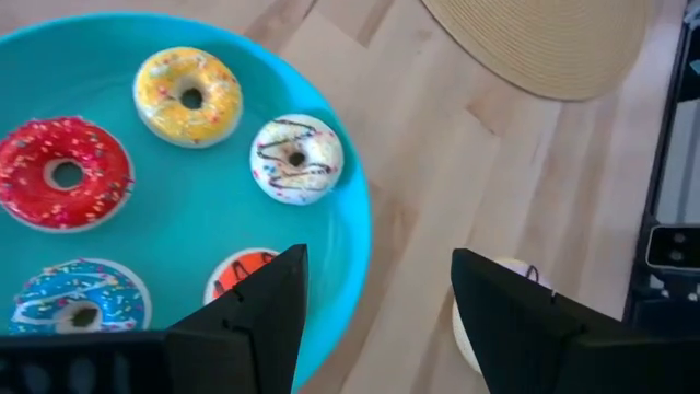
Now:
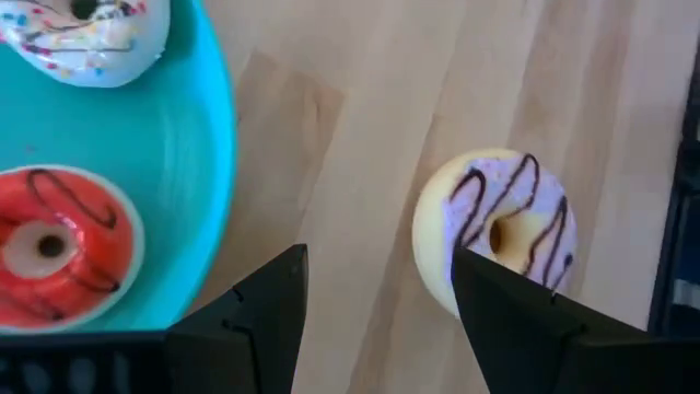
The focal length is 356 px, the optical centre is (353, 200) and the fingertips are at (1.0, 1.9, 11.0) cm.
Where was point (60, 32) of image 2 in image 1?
[290, 177]
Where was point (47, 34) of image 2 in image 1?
[284, 178]
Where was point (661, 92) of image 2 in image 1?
[621, 222]
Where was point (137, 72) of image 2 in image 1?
[319, 198]
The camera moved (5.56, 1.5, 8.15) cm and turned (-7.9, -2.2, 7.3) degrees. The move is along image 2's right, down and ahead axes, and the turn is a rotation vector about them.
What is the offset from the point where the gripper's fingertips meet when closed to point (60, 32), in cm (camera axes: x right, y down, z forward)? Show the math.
Same point in image 1: (290, 177)
Lens distortion: small
With the camera's turn undone = (290, 177) rotated by (7.9, 2.2, -7.3) degrees = (297, 135)
Disparity in x = 297 - 60 = 237 px
Pixels from centre = 297 - 353 = -56 px
Depth = (focal length · move right - pixels from centre · move ahead) / disparity = (356 · 5.56 - (-56) · 8.15) / 237 = (1979.36 - (-456.4)) / 237 = 2435.76 / 237 = 10.3 cm
Right of the camera = (x - centre x) · depth / focal length = (60 - 353) · 10.3 / 356 = -8.5 cm
Down from the camera = (y - centre y) · depth / focal length = (32 - 200) · 10.3 / 356 = -4.9 cm
From the fingertips = (right, down, depth) - fingertips = (-8.5, -4.9, 10.3) - (1.0, 1.9, 11.0) = (-9.5, -6.8, -0.7) cm
Is that point where the fingertips would close? no
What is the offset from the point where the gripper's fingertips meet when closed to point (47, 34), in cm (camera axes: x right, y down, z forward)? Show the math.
Same point in image 1: (284, 178)
Lens distortion: small
With the camera's turn undone = (284, 178) rotated by (7.9, 2.2, -7.3) degrees = (292, 137)
Disparity in x = 292 - 47 = 245 px
Pixels from centre = 292 - 353 = -61 px
Depth = (focal length · move right - pixels from centre · move ahead) / disparity = (356 · 5.56 - (-61) · 8.15) / 245 = (1979.36 - (-497.15)) / 245 = 2476.51 / 245 = 10.1 cm
Right of the camera = (x - centre x) · depth / focal length = (47 - 353) · 10.1 / 356 = -8.7 cm
Down from the camera = (y - centre y) · depth / focal length = (34 - 200) · 10.1 / 356 = -4.7 cm
From the fingertips = (right, down, depth) - fingertips = (-8.7, -4.7, 10.1) - (1.0, 1.9, 11.0) = (-9.7, -6.6, -0.9) cm
Is that point where the fingertips would close? no
